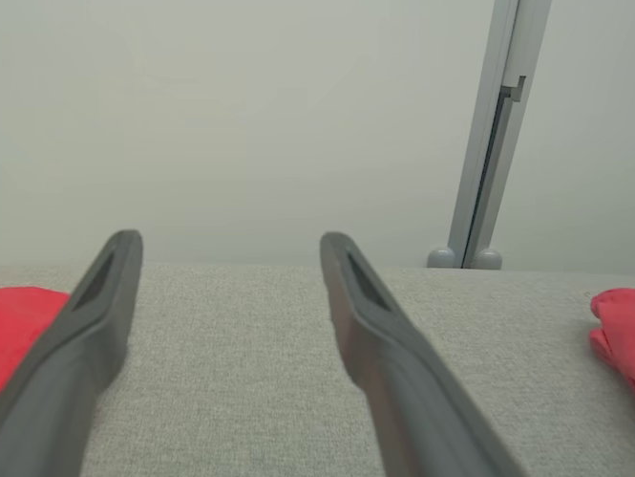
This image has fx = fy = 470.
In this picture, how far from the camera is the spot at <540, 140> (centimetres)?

~70.4 centimetres.

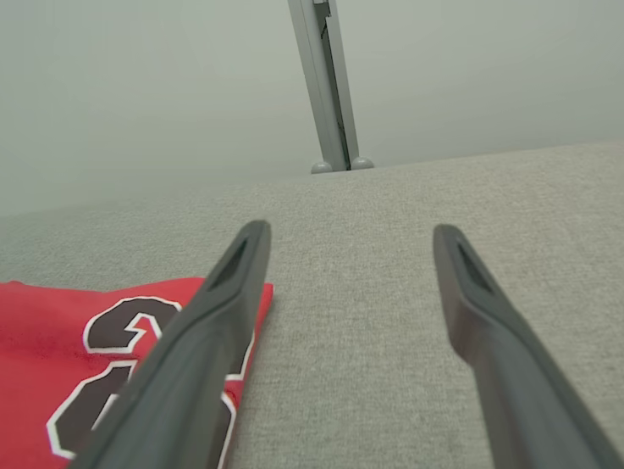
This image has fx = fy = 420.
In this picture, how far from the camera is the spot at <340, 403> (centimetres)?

~18.7 centimetres.

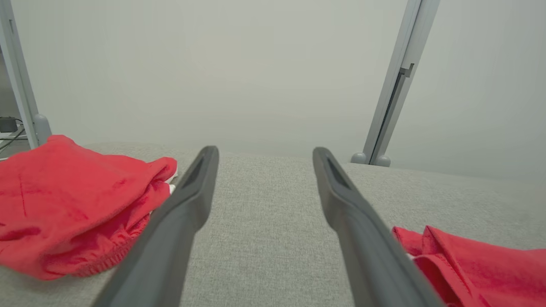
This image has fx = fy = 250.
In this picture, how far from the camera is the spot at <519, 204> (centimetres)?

~35.5 centimetres.

